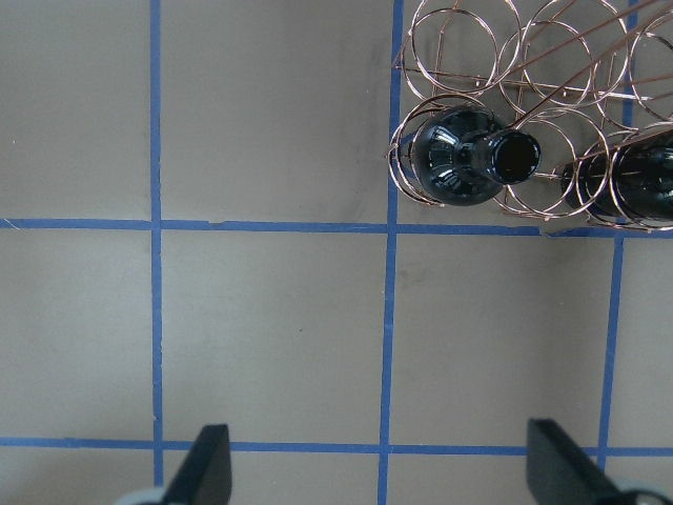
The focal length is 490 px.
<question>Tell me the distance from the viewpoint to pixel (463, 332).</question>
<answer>518 millimetres</answer>
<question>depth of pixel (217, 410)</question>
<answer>526 millimetres</answer>
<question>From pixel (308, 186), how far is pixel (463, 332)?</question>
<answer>224 millimetres</answer>
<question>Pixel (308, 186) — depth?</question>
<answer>503 millimetres</answer>
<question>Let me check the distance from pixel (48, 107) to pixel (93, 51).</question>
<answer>73 millimetres</answer>
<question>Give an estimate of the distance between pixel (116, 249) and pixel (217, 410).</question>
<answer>201 millimetres</answer>
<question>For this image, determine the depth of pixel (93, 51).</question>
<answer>490 millimetres</answer>
